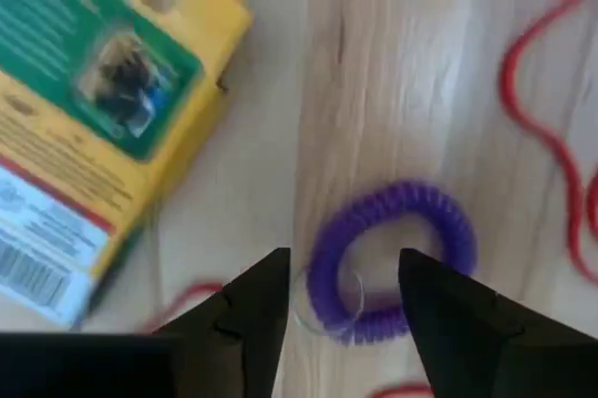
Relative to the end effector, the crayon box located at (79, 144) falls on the left.
